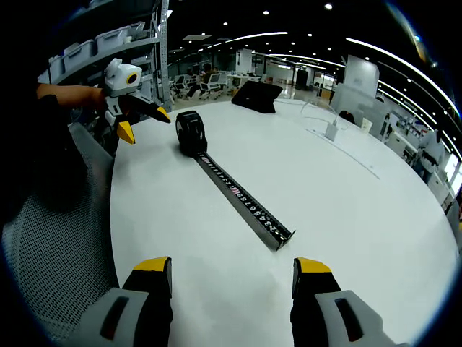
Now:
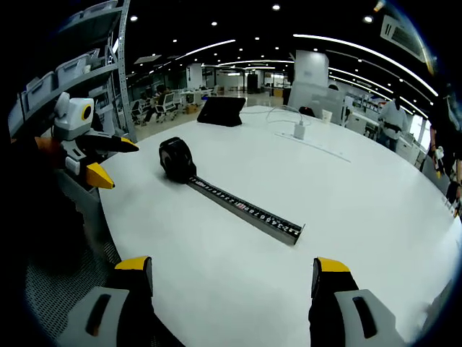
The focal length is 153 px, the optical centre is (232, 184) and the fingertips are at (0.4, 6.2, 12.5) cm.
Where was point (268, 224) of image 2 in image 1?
[255, 218]
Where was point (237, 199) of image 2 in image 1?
[234, 182]
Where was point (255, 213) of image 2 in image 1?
[247, 202]
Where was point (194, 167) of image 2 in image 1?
[205, 143]
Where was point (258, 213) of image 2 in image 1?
[250, 203]
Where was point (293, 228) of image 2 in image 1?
[280, 231]
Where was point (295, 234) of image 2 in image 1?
[281, 239]
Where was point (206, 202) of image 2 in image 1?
[205, 179]
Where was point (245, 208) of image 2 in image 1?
[239, 194]
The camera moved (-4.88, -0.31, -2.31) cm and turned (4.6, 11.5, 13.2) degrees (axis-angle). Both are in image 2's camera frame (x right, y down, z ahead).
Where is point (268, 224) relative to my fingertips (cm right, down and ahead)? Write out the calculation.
In image 1: (255, 218)
Lens distortion: small
Corrected for the turn = (255, 218) rotated by (-4.6, -11.5, -13.2) degrees = (233, 228)
Parallax in x = 233 − 268 = -35 px
Pixels from centre = 233 − 232 = 1 px
Depth = (focal length × move right − pixels from centre × move ahead) ÷ parallax = (153 × (-4.88) − 1 × (-2.31)) ÷ (-35) = (-746.64 − (-2.31)) ÷ (-35) = -744.33 ÷ (-35) = 21.3 cm
Right of the camera ≈ 5.1 cm
Down from the camera ≈ 5.8 cm
Offset = (right, down, depth) − fingertips = (5.1, 5.8, 21.3) − (0.4, 6.2, 12.5) = (4.7, -0.4, 8.8) cm
Between the fingers? no
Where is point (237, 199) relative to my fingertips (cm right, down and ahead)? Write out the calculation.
In image 1: (234, 182)
Lens distortion: small
Corrected for the turn = (234, 182) rotated by (-4.6, -11.5, -13.2) degrees = (204, 197)
Parallax in x = 204 − 237 = -33 px
Pixels from centre = 204 − 232 = -28 px
Depth = (focal length × move right − pixels from centre × move ahead) ÷ parallax = (153 × (-4.88) − (-28) × (-2.31)) ÷ (-33) = (-746.64 − 64.68) ÷ (-33) = -811.32 ÷ (-33) = 24.6 cm
Right of the camera = (x − centre x) × depth ÷ focal length = (237 − 232) × 24.6 ÷ 153 = 0.8 cm
Down from the camera = (y − centre y) × depth ÷ focal length = (199 − 184) × 24.6 ÷ 153 = 2.4 cm
Offset = (right, down, depth) − fingertips = (0.8, 2.4, 24.6) − (0.4, 6.2, 12.5) = (0.4, -3.8, 12.1) cm
Between the fingers? no
